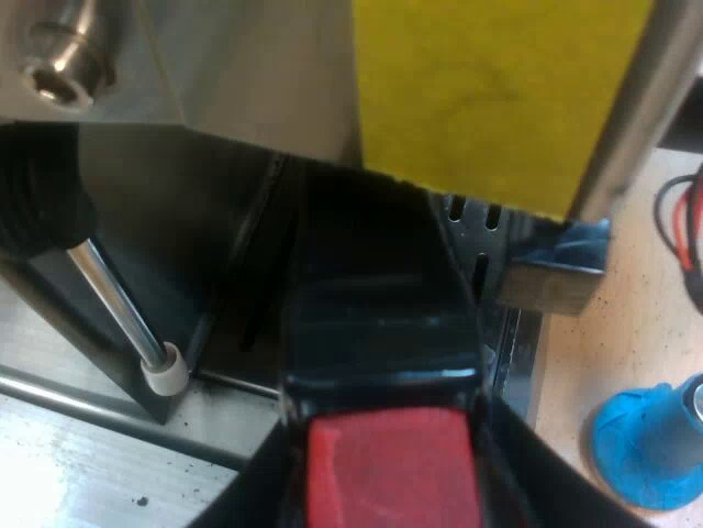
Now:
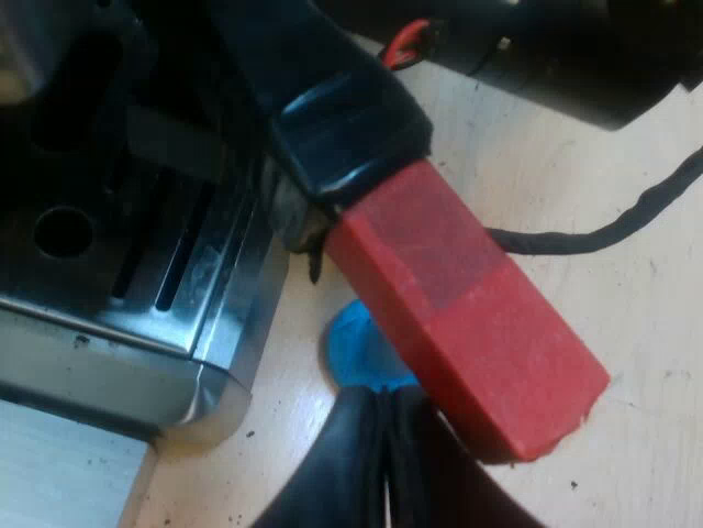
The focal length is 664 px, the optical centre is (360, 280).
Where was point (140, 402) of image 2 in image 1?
hidden
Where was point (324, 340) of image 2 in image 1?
[585, 437]
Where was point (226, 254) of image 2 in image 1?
[500, 351]
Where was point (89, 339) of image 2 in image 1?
hidden
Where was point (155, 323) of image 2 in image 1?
hidden
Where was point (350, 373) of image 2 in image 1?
[623, 471]
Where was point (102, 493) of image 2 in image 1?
out of view
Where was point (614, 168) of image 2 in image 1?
out of view
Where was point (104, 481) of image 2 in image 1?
out of view
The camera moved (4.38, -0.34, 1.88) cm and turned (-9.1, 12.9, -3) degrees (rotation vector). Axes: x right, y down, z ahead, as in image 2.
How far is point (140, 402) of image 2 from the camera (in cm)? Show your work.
Same point in image 1: hidden, so can't triangulate
Depth ≈ 22.4 cm
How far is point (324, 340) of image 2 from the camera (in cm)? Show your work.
Same point in image 1: (585, 437)
Lens distortion: small
Without the rotation = (585, 437) rotated by (9.1, -12.9, 3) degrees = (419, 331)
Shift in x = 419 - 324 = 95 px
Pixels from centre = 419 - 360 = 59 px
Depth = (focal length · move right - pixels from centre · move ahead) / shift = (664 · 4.38 - 59 · 1.88) / 95 = (2908.32 - 110.92) / 95 = 2797.4 / 95 = 29.4 cm
